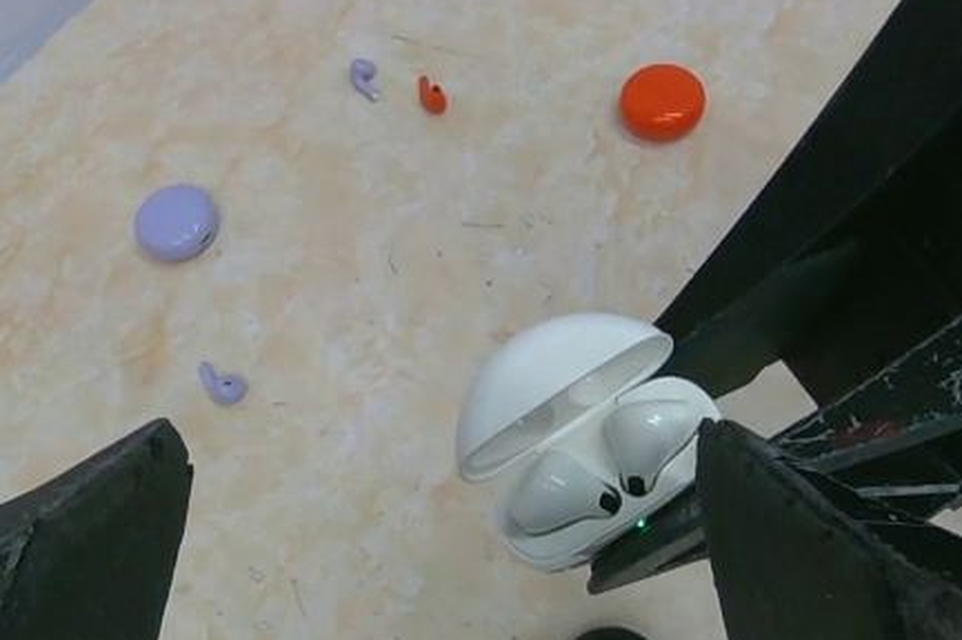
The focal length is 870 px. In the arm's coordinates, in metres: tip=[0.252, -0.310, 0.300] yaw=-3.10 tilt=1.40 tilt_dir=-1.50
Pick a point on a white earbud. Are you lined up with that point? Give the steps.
White earbud: at (556, 496)
Spot straight below the gripper: (456, 472)
Gap right in the image ≈ 0.018 m
Gap up in the image ≈ -0.004 m
Image right, in the arm's axes = (cos(yaw), sin(yaw)) = (cos(-3.10), sin(-3.10)) = (-0.999, -0.042)
Image up, in the arm's axes = (-sin(yaw), cos(yaw)) = (0.042, -0.999)
Move = gap right × image right + gap up × image up = 0.018 × (-0.999, -0.042) + (-0.004) × (0.042, -0.999) = (-0.018, 0.003) m
Target = tip + move = (0.252, -0.310) + (-0.018, 0.003) = (0.234, -0.307) m
Distance to move = √((-0.018)² + 0.003²) = 0.018 m
Lined up (within 0.02 m)? 0.018 < 0.02, so yes
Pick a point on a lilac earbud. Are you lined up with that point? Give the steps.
Lilac earbud: at (227, 387)
Spot straight below the gripper: (456, 472)
Gap right in the image ≈ -0.165 m
Gap up in the image ≈ 0.152 m
Image right, in the arm's axes = (cos(yaw), sin(yaw)) = (cos(-3.10), sin(-3.10)) = (-0.999, -0.042)
Image up, in the arm's axes = (-sin(yaw), cos(yaw)) = (0.042, -0.999)
Move = gap right × image right + gap up × image up = -0.165 × (-0.999, -0.042) + 0.152 × (0.042, -0.999) = (0.171, -0.145) m
Target = tip + move = (0.252, -0.310) + (0.171, -0.145) = (0.423, -0.455) m
Distance to move = √(0.171² + (-0.145)²) = 0.224 m
Lined up (within 0.02 m)? 0.224 ≥ 0.02, so no
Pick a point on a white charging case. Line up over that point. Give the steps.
White charging case: at (547, 392)
Spot straight below the gripper: (456, 472)
Gap right in the image ≈ 0.018 m
Gap up in the image ≈ 0.010 m
Image right, in the arm's axes = (cos(yaw), sin(yaw)) = (cos(-3.10), sin(-3.10)) = (-0.999, -0.042)
Image up, in the arm's axes = (-sin(yaw), cos(yaw)) = (0.042, -0.999)
Move = gap right × image right + gap up × image up = 0.018 × (-0.999, -0.042) + 0.010 × (0.042, -0.999) = (-0.018, -0.011) m
Target = tip + move = (0.252, -0.310) + (-0.018, -0.011) = (0.234, -0.321) m
Distance to move = √((-0.018)² + (-0.011)²) = 0.021 m
Lined up already (within 0.02 m)? 0.021 ≥ 0.02, so no
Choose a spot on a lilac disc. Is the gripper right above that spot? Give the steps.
Lilac disc: at (176, 221)
Spot straight below the gripper: (456, 472)
Gap right in the image ≈ -0.205 m
Gap up in the image ≈ 0.257 m
Image right, in the arm's axes = (cos(yaw), sin(yaw)) = (cos(-3.10), sin(-3.10)) = (-0.999, -0.042)
Image up, in the arm's axes = (-sin(yaw), cos(yaw)) = (0.042, -0.999)
Move = gap right × image right + gap up × image up = -0.205 × (-0.999, -0.042) + 0.257 × (0.042, -0.999) = (0.216, -0.248) m
Target = tip + move = (0.252, -0.310) + (0.216, -0.248) = (0.468, -0.558) m
Distance to move = √(0.216² + (-0.248)²) = 0.329 m
Lined up (within 0.02 m)? 0.329 ≥ 0.02, so no
